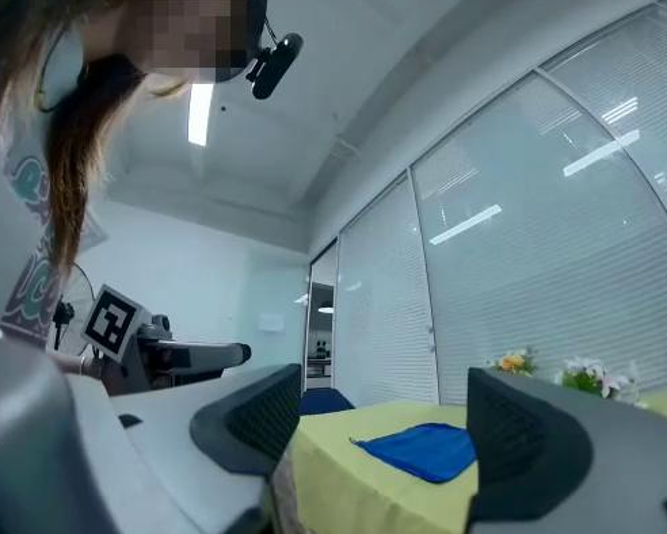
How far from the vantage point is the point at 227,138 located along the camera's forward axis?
2.308m

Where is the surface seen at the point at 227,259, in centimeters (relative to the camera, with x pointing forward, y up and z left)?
(253.5, 9.2, 134.7)

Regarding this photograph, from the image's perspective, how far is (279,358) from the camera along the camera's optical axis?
2.365 meters

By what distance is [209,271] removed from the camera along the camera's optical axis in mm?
2387

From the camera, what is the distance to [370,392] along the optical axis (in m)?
1.237

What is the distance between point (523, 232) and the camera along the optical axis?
0.597m

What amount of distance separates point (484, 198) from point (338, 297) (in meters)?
1.489

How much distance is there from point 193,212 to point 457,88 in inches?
125.61

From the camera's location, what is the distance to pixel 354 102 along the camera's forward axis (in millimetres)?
1846

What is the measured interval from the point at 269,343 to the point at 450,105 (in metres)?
2.942

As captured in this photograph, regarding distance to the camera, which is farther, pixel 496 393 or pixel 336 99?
pixel 336 99

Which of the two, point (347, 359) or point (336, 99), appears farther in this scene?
point (336, 99)

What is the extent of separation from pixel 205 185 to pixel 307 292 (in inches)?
84.32

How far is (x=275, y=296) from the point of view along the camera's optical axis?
2.634 metres

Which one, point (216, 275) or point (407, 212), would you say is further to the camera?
point (216, 275)

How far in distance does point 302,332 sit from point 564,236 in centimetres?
265.5

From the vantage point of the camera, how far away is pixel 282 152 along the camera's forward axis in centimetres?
251.7

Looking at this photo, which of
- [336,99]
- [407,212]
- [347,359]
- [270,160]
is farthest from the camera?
[270,160]

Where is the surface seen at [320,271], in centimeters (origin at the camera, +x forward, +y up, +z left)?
(296.9, -6.8, 18.7)

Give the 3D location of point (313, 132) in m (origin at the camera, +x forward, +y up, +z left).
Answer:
(2.226, 1.603, 0.288)

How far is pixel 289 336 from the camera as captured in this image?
2512 millimetres

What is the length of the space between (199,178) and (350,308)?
2832 millimetres

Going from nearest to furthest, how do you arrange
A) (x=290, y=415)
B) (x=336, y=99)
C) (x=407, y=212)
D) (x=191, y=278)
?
1. (x=290, y=415)
2. (x=407, y=212)
3. (x=336, y=99)
4. (x=191, y=278)
